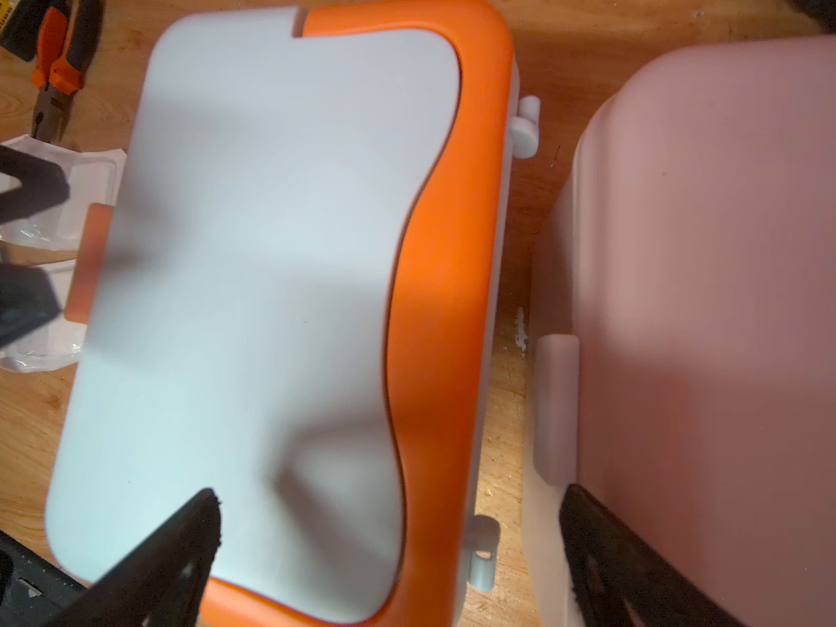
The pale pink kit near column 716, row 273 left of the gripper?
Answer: No
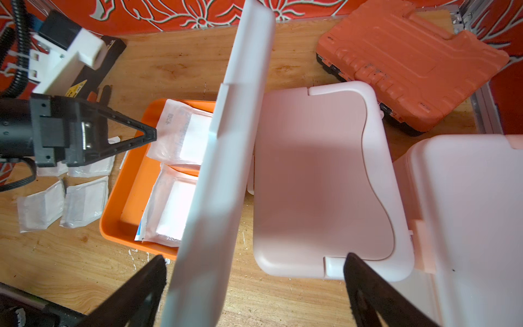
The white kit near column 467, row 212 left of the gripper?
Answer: No
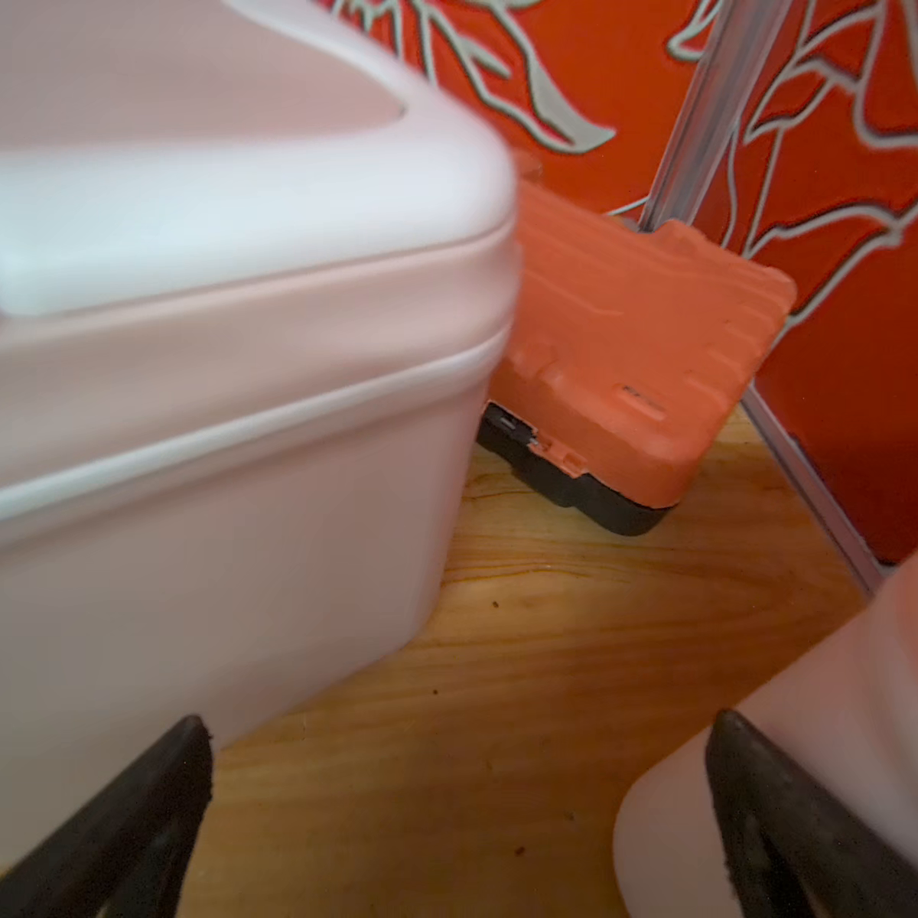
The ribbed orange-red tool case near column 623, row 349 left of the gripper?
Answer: No
